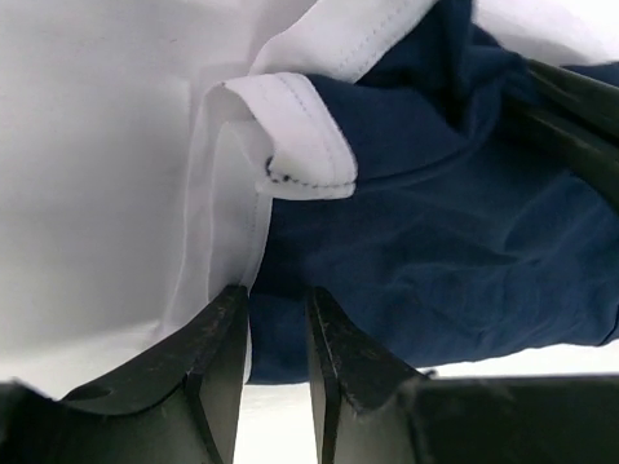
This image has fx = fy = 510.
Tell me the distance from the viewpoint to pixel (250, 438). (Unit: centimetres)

19.5 cm.

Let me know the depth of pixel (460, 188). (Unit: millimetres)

160 mm.

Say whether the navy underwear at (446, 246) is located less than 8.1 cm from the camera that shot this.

No.

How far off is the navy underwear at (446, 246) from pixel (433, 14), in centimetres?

9.0 cm.

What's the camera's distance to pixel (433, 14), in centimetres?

10.2 cm.

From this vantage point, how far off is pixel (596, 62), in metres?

0.173 m.

